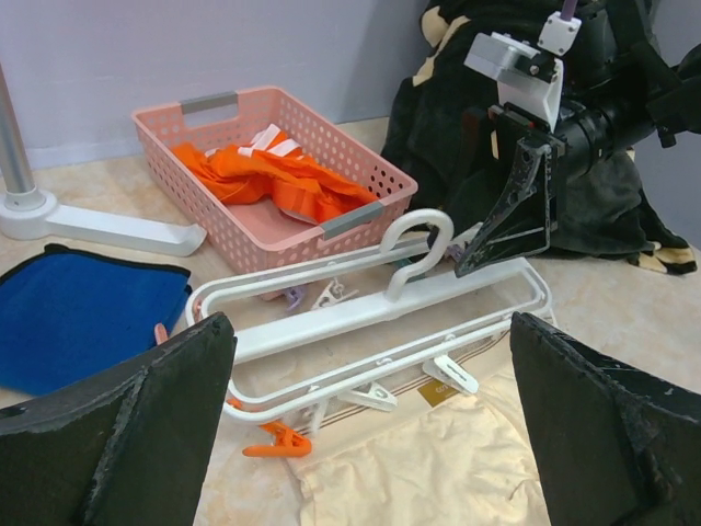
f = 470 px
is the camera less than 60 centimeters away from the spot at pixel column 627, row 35 Yep.
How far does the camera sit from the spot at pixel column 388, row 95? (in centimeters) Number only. 86.0
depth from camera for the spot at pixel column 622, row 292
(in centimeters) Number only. 59.0
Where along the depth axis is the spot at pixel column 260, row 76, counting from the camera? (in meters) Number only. 0.708
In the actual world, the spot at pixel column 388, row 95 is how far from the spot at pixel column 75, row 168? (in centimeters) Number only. 52.1
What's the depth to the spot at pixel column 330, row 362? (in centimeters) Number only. 45.0
